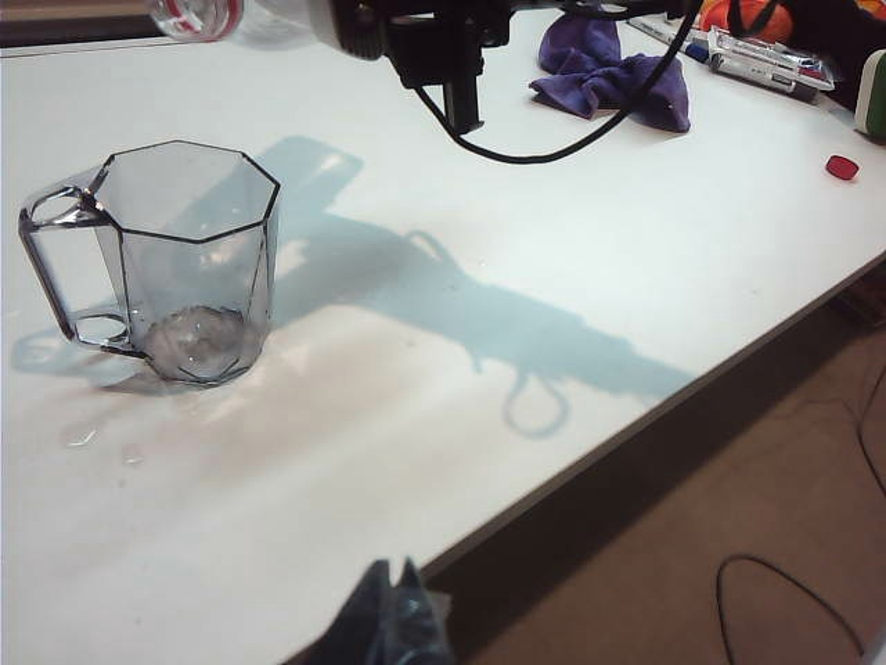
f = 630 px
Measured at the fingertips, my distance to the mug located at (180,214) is 283 mm.
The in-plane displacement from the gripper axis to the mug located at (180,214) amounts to 134 mm to the left and 24 mm down.
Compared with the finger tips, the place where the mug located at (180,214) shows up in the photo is higher.
